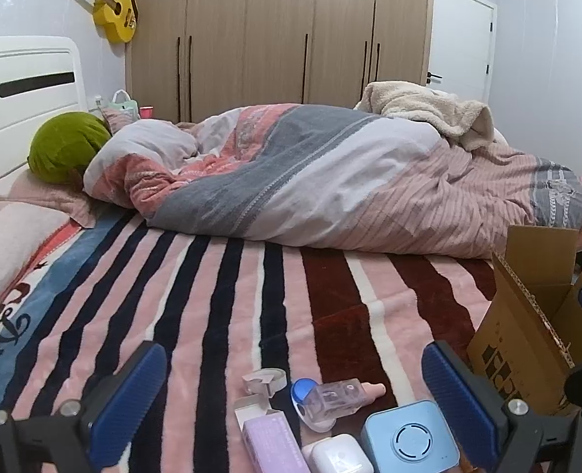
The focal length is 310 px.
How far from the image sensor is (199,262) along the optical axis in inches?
19.49

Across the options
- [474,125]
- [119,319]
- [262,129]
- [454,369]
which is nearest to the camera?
[454,369]

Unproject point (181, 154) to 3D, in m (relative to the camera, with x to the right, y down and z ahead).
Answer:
(-0.263, -0.198, 0.682)

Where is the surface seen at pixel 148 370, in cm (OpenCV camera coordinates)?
(-5.1, 4.7, 9.2)

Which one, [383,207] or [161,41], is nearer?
[383,207]

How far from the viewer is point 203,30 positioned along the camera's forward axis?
1645mm

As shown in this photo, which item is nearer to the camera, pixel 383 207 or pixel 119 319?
pixel 119 319

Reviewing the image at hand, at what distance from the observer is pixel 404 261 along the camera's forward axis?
0.503 metres

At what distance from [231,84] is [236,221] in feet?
5.565

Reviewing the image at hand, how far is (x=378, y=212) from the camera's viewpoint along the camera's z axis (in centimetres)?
49.1

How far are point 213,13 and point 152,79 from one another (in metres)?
0.625

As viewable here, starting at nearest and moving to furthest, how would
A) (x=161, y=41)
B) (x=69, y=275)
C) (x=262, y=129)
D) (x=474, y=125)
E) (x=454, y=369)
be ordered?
(x=454, y=369) → (x=69, y=275) → (x=262, y=129) → (x=474, y=125) → (x=161, y=41)

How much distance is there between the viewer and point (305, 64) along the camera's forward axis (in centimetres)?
182.4

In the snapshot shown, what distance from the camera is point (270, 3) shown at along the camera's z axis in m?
1.582

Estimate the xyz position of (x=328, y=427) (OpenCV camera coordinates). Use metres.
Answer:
(0.036, 0.184, 0.252)

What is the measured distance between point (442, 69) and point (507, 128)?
82.4cm

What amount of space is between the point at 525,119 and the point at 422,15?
4.185 feet

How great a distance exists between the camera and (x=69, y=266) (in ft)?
1.474

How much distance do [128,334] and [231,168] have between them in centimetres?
45.0

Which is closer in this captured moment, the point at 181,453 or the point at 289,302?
the point at 181,453

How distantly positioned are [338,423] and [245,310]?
195mm

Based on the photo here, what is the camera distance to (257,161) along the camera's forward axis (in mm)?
649

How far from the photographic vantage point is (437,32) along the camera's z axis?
2123 millimetres
